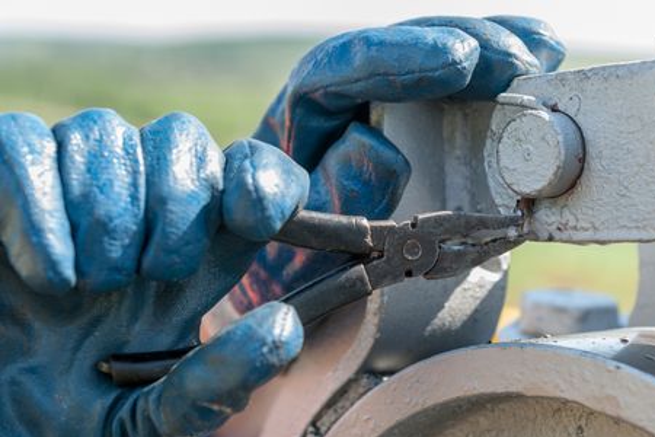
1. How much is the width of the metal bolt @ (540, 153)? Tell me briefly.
Around 32 mm, I'd say.
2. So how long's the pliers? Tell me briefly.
About 170 mm.
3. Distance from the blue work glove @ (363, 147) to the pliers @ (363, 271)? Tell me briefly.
The distance is about 57 mm.
